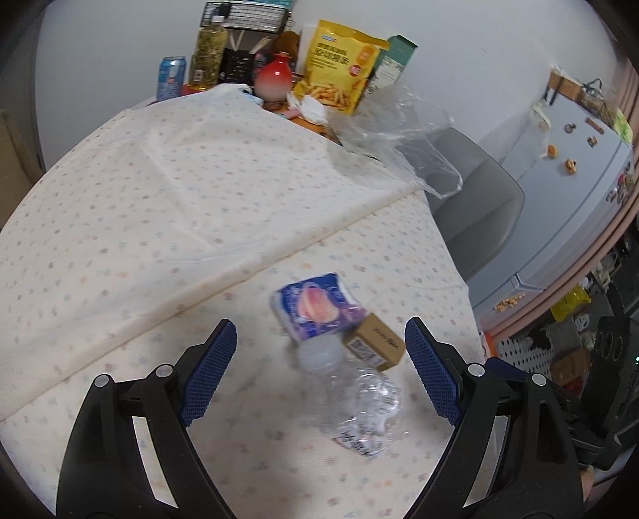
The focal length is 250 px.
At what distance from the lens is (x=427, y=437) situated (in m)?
0.170

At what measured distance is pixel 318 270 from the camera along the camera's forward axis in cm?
25.7

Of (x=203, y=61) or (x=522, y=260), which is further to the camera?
(x=522, y=260)

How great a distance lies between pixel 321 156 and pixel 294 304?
0.312 metres

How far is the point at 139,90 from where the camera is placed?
2.025 ft

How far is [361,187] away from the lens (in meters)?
0.389

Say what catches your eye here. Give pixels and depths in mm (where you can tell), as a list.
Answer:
- crushed clear plastic bottle [351, 395]
- dotted tablecloth [159, 207]: 226 mm
- can [169, 76]: 351 mm
- clear plastic bag [399, 119]
- small brown cardboard box [373, 347]: 183 mm
- yellow snack bag [339, 60]: 505 mm

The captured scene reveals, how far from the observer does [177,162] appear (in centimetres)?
28.1

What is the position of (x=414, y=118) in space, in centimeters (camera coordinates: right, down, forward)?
(14.4, -20.9, 31.1)

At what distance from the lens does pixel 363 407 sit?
0.479 feet

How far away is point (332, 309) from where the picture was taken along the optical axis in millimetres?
211

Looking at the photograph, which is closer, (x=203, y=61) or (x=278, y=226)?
(x=278, y=226)

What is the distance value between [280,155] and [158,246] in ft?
0.830

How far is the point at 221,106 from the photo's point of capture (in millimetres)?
320

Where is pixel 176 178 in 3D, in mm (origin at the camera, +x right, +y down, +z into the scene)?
(-180, -97, 260)

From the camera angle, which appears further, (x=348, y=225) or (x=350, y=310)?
(x=348, y=225)

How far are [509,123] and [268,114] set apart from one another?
112.9 cm

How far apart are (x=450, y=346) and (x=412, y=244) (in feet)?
0.948
